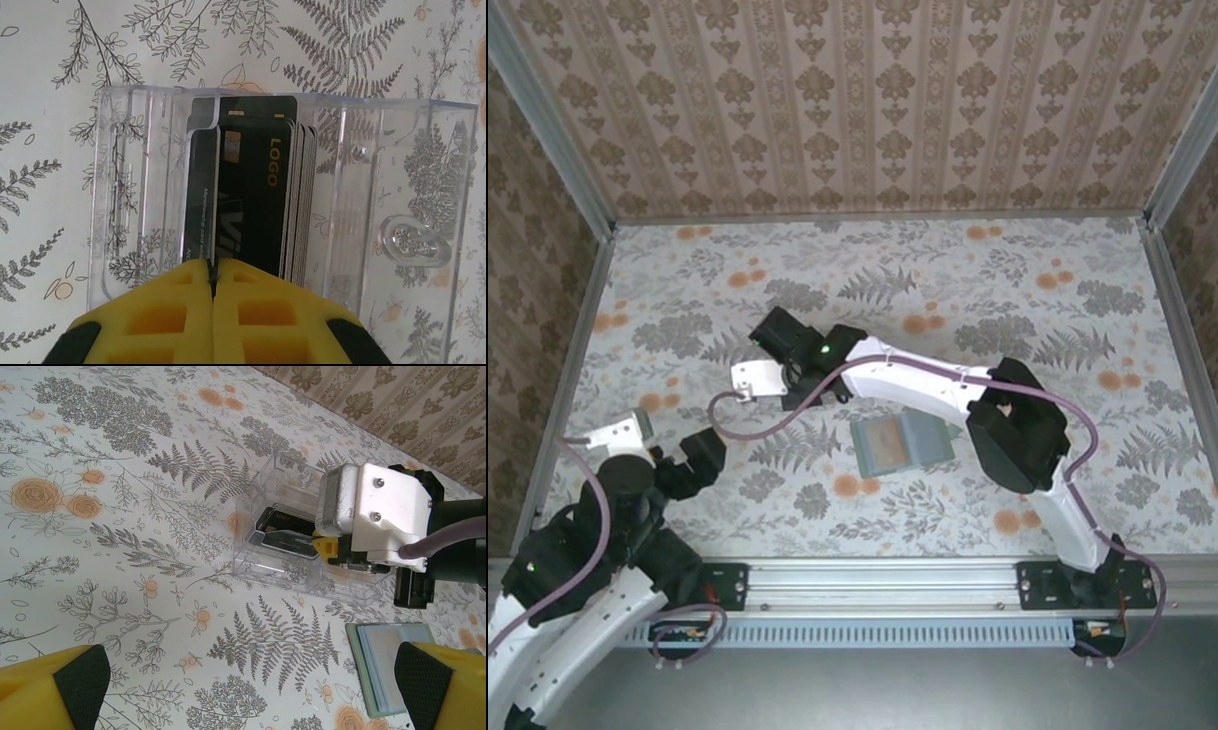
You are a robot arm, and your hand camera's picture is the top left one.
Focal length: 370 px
The distance from the fingertips to the cards seen at 256,187 is 35 millimeters.
The side offset from the fingertips to the box seen at 130,196 works out to 36 millimeters to the left.
Measured along the approach axis, the fingertips are short of the box seen at 130,196 by 71 millimeters.
